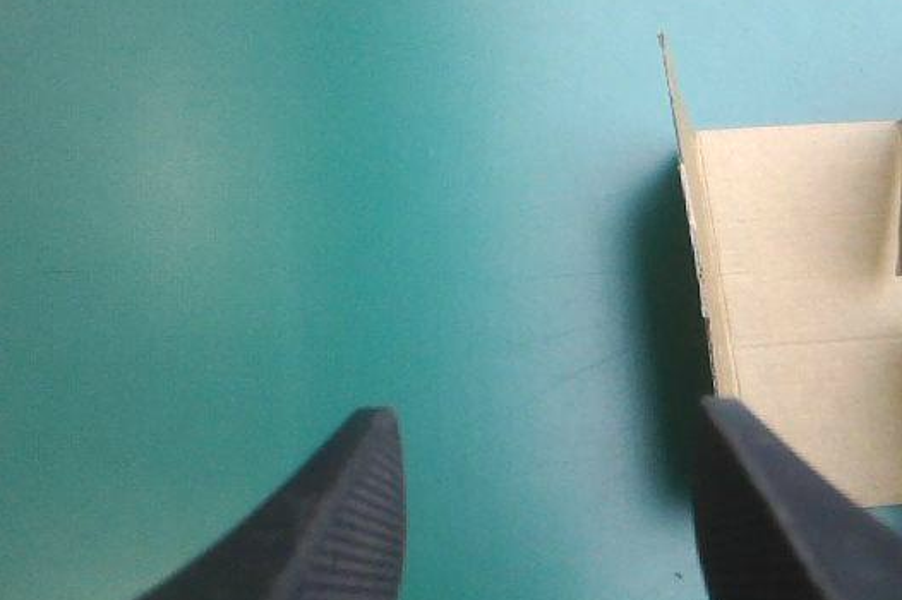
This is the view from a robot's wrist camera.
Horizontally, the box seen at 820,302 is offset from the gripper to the right.
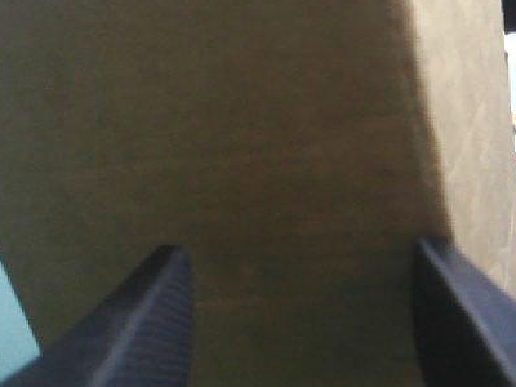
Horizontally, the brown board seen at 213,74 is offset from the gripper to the left.
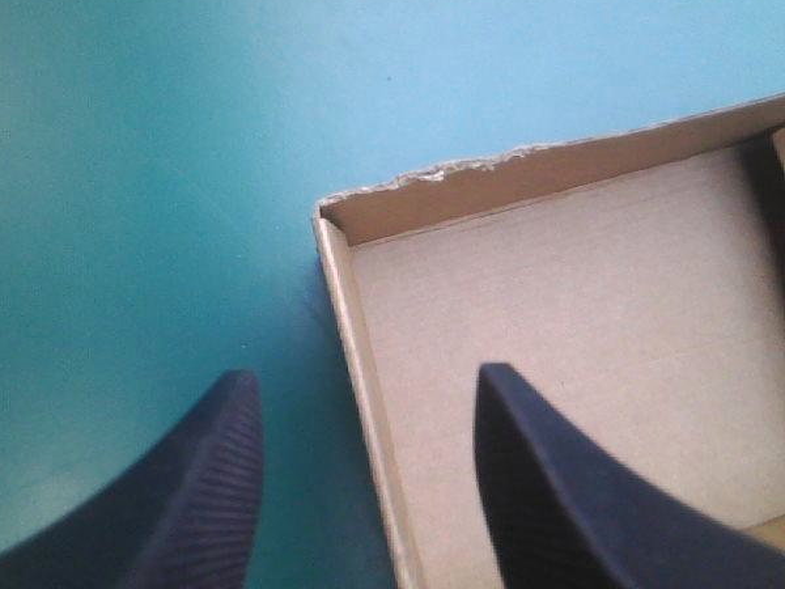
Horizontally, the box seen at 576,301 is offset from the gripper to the right.
